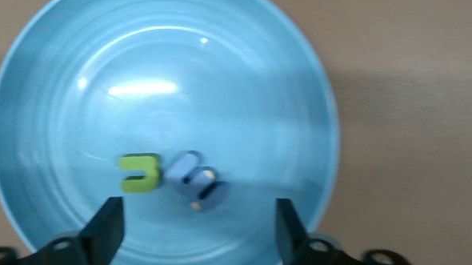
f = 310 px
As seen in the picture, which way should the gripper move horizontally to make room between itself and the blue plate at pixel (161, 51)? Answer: right
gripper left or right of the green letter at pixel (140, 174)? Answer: right
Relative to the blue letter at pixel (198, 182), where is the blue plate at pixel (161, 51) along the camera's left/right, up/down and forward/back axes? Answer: 2.2 centimetres left, then 8.0 centimetres up, then 0.1 centimetres back
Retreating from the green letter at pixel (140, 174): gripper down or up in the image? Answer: down
